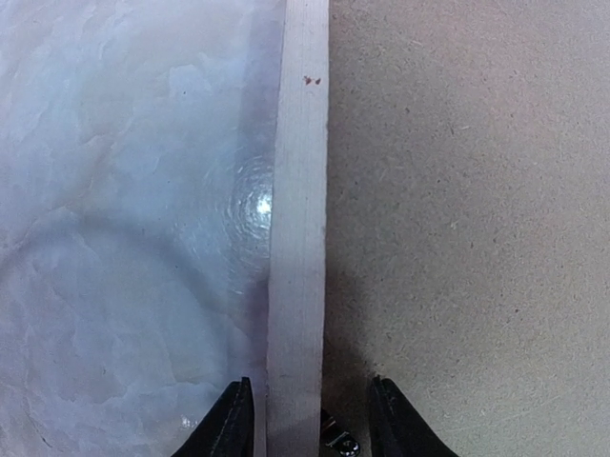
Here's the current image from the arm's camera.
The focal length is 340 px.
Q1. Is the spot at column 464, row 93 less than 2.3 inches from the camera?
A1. no

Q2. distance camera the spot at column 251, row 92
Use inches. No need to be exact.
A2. 5 inches

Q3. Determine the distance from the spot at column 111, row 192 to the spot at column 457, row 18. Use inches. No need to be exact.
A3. 6 inches

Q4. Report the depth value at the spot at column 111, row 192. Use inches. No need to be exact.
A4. 4 inches

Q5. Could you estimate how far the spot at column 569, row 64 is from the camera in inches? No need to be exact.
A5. 5 inches

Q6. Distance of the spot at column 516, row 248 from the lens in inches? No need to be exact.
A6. 4 inches

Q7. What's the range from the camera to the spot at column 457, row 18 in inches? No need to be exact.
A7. 5 inches

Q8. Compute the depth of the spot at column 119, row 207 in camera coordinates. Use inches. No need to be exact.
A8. 4 inches

